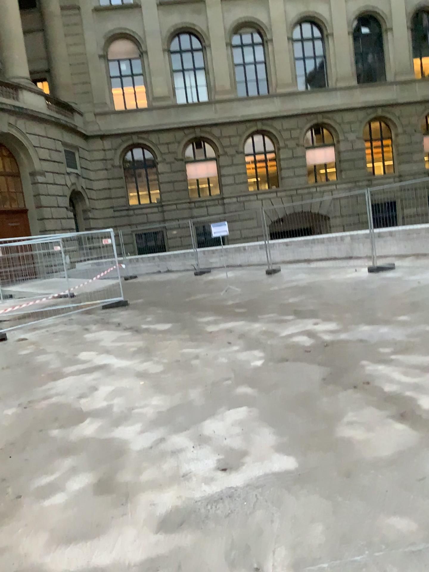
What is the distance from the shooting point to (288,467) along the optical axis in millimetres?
2834

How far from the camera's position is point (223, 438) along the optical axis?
3.37 metres

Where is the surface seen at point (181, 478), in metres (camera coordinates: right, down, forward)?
(-0.20, 1.20, 2.86)

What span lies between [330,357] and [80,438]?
8.57 feet

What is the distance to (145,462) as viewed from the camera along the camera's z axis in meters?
3.14

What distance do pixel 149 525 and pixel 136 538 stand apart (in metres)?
0.11

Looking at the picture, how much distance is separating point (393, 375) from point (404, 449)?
1383 millimetres

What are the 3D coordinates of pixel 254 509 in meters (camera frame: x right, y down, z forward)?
(0.21, 1.18, 2.44)

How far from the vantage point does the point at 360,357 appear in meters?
4.78

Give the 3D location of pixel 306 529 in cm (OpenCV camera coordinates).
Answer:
(43, 117, 222)

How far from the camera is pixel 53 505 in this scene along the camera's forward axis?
2750 millimetres

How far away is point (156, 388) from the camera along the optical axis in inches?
188

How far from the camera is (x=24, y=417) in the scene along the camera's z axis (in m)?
4.38

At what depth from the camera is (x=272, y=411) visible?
3.76 m

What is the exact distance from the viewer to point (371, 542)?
2070mm
